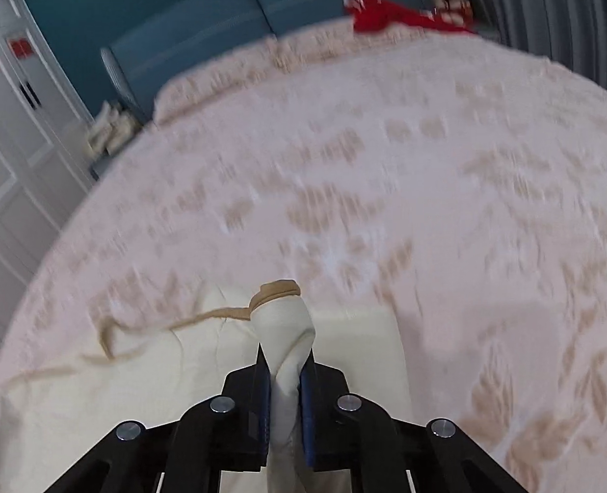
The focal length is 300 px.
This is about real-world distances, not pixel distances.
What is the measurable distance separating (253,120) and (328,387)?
2.636ft

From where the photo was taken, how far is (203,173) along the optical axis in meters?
0.629

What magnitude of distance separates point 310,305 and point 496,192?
0.861ft

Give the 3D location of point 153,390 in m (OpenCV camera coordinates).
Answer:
(-0.147, 0.141, 0.251)

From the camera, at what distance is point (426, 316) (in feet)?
0.792

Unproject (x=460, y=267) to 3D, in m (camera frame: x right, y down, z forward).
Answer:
(0.148, 0.017, 0.262)

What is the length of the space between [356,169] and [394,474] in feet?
1.378

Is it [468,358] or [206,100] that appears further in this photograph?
[206,100]

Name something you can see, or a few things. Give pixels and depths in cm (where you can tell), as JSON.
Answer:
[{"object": "bed", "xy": [504, 186], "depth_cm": 31.7}, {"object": "teal headboard", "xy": [234, 4]}, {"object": "garment", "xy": [285, 327], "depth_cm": 10.6}]

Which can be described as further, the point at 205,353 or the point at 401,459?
the point at 205,353

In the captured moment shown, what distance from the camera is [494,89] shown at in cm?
53.3

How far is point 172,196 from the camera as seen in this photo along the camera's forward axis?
602 mm

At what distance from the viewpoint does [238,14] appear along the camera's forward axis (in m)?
1.298

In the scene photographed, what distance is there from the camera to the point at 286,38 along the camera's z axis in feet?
3.934

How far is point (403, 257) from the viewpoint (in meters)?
0.294

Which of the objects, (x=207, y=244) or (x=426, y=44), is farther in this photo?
(x=426, y=44)

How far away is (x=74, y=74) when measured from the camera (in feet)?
4.789

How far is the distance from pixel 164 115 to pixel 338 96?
95.1 cm
